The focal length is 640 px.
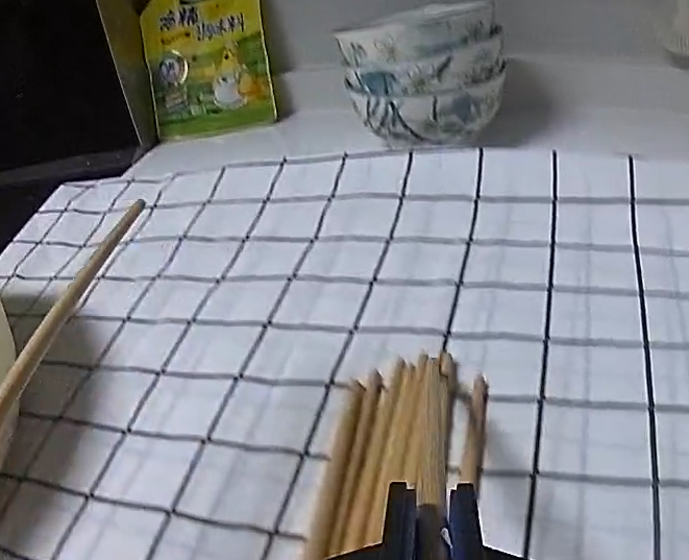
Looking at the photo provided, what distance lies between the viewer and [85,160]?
60.3cm

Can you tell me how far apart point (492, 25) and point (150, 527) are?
36.8 cm

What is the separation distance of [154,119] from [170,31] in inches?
3.44

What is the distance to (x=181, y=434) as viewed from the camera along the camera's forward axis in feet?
0.917

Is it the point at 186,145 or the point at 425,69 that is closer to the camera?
the point at 425,69

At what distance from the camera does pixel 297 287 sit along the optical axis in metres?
0.353

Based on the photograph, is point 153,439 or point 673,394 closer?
point 673,394

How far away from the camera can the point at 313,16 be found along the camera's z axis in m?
0.540

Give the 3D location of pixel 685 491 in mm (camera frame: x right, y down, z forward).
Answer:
(125, 77, 203)

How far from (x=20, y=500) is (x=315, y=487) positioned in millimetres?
147

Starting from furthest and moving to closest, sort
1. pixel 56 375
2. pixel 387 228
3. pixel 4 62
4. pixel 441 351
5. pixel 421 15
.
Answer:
pixel 4 62 → pixel 421 15 → pixel 387 228 → pixel 56 375 → pixel 441 351

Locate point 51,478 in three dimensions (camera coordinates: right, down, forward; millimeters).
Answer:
(-142, 89, 272)

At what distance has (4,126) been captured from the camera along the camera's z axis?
61.4 centimetres

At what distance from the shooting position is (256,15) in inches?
21.16

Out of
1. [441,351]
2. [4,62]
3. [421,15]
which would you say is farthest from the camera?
[4,62]

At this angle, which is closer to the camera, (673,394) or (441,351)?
(673,394)

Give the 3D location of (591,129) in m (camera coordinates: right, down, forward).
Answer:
(0.188, -0.121, 0.465)

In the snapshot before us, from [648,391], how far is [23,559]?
0.281m

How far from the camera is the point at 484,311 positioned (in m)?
0.307

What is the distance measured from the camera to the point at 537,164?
37.6 cm

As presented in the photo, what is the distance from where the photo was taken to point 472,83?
16.00 inches

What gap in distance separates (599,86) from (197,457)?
0.422 meters

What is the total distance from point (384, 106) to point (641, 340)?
0.769 feet
